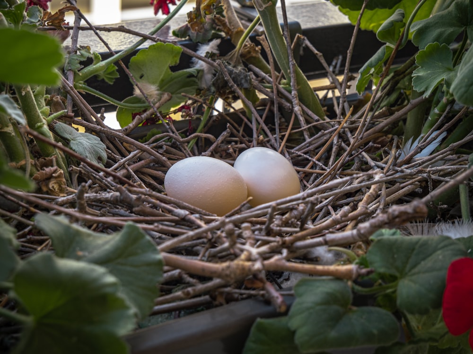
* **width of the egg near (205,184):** 1.0 inches.
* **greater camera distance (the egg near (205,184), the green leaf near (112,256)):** The egg.
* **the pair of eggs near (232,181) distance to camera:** 12.6 inches.
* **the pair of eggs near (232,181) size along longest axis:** 2.6 inches.
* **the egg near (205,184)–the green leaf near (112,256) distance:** 3.6 inches.
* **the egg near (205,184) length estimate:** 1.6 inches.
